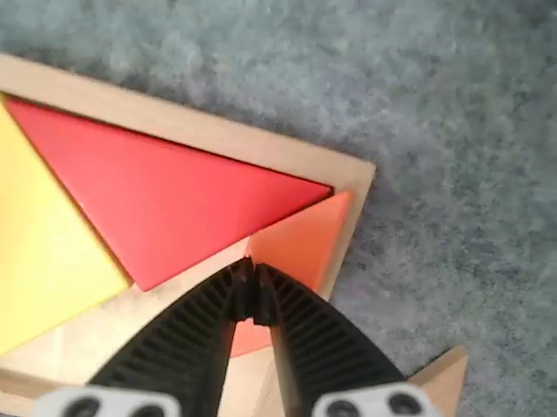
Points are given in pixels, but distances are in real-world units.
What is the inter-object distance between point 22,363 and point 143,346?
0.09m

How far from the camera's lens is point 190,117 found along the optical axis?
4.55 inches

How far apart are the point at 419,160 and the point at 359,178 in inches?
0.86

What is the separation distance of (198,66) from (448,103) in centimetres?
7.7

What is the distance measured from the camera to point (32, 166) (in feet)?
0.38

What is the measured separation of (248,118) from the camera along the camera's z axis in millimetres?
124

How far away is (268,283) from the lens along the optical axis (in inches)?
4.49

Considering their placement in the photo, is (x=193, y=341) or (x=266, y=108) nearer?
(x=193, y=341)

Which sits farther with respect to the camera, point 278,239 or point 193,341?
point 278,239

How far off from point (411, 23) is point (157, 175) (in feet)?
0.28

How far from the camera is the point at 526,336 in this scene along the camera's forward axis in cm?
14.1

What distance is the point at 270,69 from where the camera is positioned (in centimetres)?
12.0

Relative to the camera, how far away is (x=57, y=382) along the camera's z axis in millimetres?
149

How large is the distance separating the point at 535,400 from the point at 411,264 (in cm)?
7.7

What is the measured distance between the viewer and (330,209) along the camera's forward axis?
115 mm

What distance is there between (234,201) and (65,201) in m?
0.05

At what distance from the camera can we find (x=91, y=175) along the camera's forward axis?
11.9cm

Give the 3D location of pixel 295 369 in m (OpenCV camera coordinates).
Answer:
(0.005, 0.035, 0.085)

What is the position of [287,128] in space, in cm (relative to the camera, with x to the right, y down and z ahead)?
(0.4, -2.4, 12.4)

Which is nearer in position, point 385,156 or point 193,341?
point 193,341

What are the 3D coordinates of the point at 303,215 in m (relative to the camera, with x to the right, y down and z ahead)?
(0.009, 0.004, 0.119)
